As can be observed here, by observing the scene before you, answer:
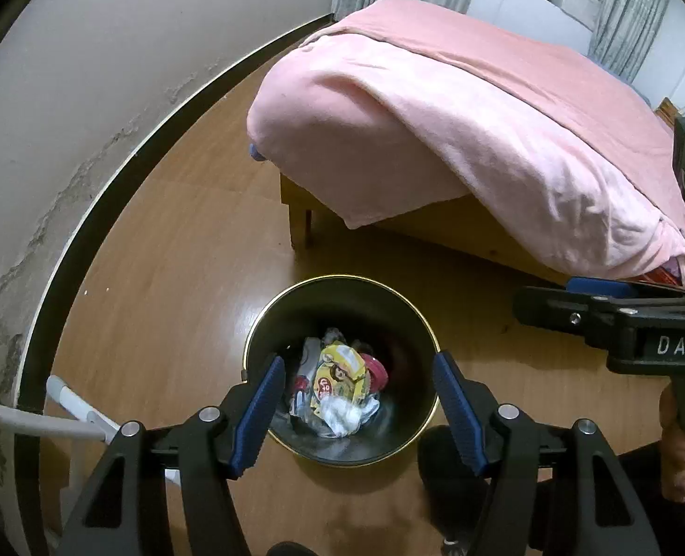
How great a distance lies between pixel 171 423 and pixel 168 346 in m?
0.161

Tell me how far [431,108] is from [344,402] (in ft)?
1.438

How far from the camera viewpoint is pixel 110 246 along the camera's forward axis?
1.932 feet

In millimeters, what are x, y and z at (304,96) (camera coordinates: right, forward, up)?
(-41, 253, 187)

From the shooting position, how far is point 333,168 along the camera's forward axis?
1.034 feet

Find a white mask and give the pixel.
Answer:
(341, 414)

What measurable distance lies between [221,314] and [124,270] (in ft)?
1.014

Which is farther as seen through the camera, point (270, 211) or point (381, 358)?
point (270, 211)

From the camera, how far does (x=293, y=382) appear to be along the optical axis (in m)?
0.487

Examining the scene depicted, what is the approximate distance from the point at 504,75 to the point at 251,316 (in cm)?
82.0

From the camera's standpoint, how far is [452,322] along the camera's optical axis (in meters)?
0.616

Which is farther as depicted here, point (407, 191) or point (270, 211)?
point (270, 211)

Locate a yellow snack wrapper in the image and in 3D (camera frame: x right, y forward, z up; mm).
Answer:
(338, 379), at (-7, 458, -168)

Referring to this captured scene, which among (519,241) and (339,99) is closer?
(339,99)

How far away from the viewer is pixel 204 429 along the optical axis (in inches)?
2.66

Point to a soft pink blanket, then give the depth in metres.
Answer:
(448, 122), 0.251 metres

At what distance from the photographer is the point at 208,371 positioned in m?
0.500

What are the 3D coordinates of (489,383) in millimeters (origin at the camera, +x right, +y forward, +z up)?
(330, 556, -238)

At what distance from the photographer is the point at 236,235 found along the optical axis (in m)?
0.654

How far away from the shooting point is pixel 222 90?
958 millimetres
